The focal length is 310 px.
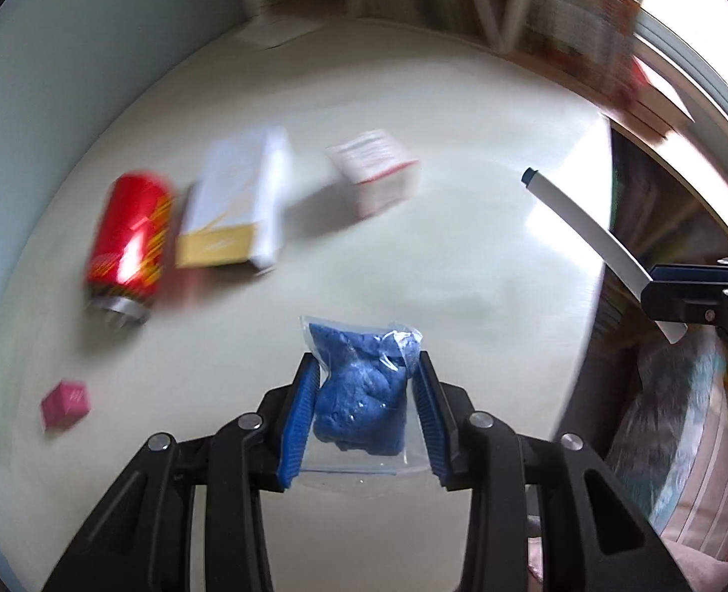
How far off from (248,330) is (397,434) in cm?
14.3

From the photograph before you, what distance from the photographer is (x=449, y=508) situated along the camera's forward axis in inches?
6.28

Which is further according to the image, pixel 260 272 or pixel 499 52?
pixel 499 52

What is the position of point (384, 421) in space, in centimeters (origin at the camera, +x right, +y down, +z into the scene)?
(0.7, 4.2, 9.8)

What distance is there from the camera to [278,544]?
0.154 m

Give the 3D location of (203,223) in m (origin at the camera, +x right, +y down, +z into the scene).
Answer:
(-0.115, -0.052, 0.196)

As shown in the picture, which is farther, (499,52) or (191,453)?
(499,52)

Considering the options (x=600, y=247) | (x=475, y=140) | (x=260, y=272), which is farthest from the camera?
(x=475, y=140)

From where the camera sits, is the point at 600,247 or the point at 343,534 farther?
the point at 343,534

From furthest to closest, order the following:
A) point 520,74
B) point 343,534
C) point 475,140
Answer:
point 520,74 > point 475,140 > point 343,534

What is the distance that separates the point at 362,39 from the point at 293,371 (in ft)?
1.452

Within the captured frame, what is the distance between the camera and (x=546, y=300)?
0.659 ft

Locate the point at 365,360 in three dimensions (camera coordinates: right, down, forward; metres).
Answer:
(0.001, 0.023, 0.110)

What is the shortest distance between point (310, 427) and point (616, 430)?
4.105 ft

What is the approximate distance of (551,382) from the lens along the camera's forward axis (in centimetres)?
18.2

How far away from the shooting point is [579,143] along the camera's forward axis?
25.6 cm

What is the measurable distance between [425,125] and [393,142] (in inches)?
1.61

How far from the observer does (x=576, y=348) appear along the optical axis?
0.188 m

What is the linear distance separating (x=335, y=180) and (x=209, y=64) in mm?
369

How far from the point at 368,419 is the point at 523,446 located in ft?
0.168

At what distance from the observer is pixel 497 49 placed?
31.1 centimetres

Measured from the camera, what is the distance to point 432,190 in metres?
0.234

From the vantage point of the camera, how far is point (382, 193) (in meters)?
0.211
